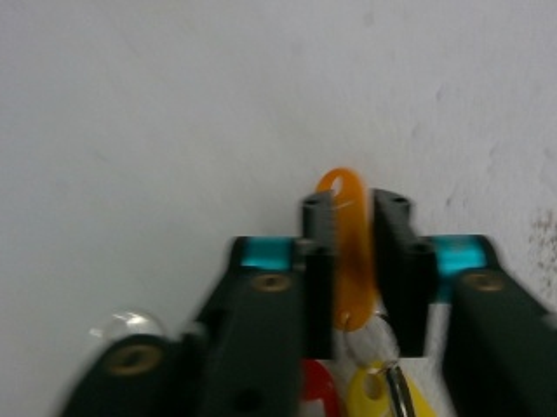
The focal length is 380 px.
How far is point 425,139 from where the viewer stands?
0.131 m

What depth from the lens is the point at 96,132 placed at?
0.451 ft

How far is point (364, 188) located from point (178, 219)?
0.061 m

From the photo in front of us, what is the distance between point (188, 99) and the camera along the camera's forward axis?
0.460ft

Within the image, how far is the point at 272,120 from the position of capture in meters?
0.136

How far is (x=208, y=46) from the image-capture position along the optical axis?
148mm

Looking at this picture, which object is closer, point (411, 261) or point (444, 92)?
point (411, 261)

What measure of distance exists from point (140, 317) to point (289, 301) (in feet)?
0.231

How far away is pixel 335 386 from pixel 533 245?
0.081 m

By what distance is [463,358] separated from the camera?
62 mm

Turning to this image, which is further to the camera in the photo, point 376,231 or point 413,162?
point 413,162

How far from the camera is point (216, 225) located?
125mm

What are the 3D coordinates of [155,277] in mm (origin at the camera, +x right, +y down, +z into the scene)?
(-38, 21, 121)

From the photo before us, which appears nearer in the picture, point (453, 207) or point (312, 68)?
point (453, 207)

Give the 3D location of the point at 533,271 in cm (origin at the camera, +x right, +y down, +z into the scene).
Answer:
(8.2, 2.1, 11.5)

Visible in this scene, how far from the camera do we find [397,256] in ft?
0.258

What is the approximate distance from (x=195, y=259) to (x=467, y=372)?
3.34 inches

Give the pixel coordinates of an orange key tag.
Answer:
(345, 252)
